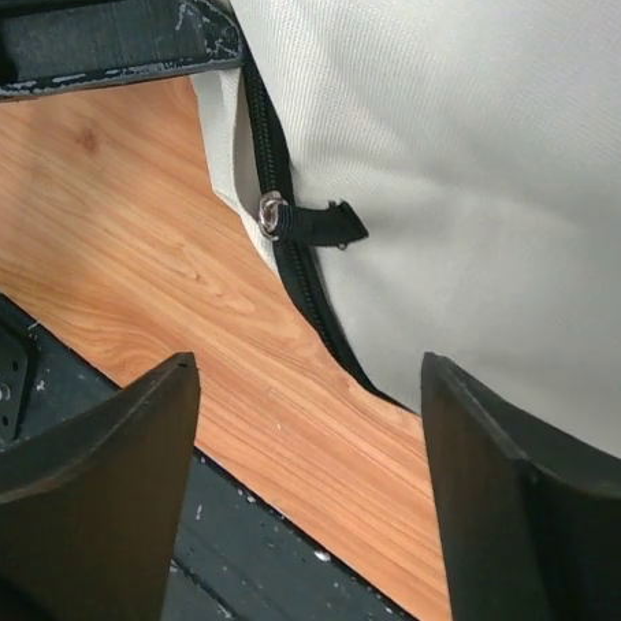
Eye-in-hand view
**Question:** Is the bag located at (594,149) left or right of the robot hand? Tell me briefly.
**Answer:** The bag is positioned to the gripper's right.

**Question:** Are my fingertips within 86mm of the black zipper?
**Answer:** yes

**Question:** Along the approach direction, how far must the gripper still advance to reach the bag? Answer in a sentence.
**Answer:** For the fingertips to be even with the bag, the arm must advance 29mm.

